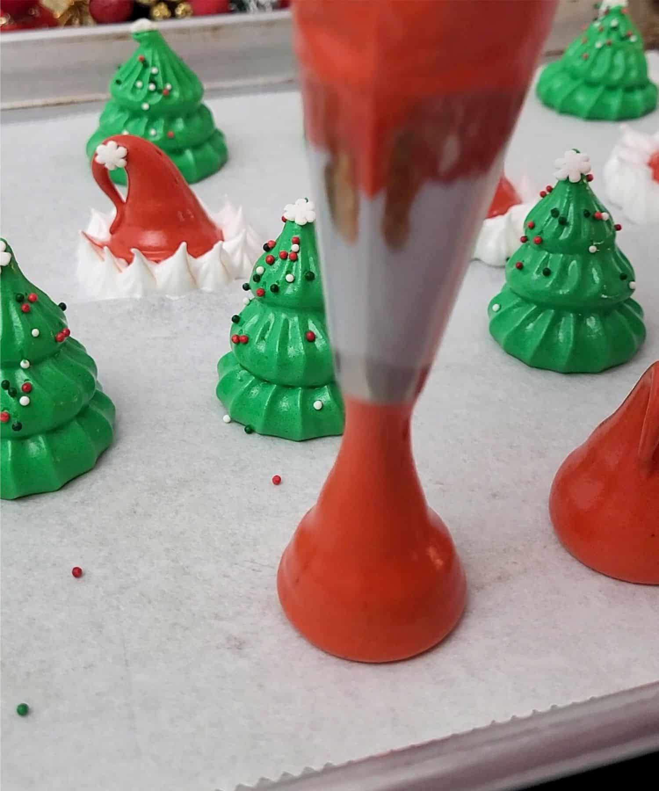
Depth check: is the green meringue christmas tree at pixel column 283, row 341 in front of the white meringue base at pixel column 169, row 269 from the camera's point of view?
Yes.
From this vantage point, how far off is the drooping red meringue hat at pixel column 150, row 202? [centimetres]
Approx. 30.7 cm.
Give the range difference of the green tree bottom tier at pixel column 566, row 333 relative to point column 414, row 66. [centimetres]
Approx. 11.3 cm.
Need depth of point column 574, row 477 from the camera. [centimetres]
Approx. 24.6 cm.
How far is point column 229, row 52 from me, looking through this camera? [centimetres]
Approx. 41.3 cm.
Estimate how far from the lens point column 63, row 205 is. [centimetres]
Approx. 34.9 cm.
